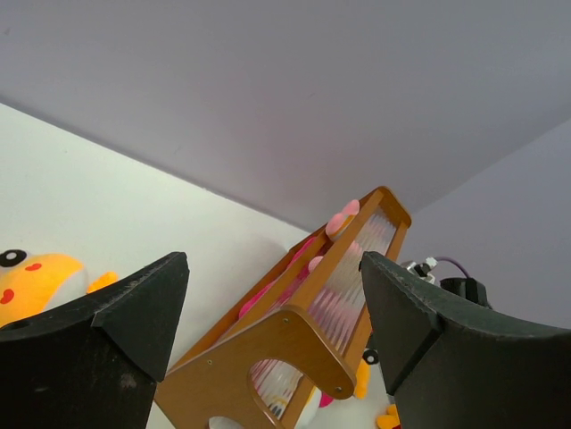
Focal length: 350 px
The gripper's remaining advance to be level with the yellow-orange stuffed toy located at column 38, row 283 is 4 in.
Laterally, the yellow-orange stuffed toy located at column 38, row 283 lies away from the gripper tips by 11 in left.
